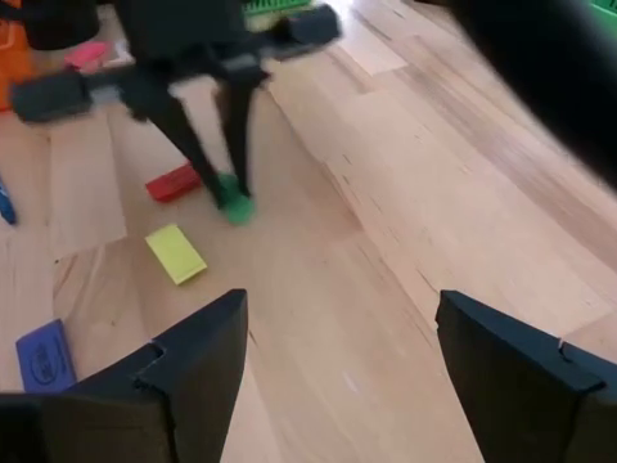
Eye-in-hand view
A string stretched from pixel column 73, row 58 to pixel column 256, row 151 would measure twenty-six centimetres.
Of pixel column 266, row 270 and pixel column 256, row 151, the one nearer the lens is pixel column 266, row 270.
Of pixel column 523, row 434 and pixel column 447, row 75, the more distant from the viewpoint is pixel column 447, row 75.
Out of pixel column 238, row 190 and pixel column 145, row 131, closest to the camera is pixel column 238, row 190.
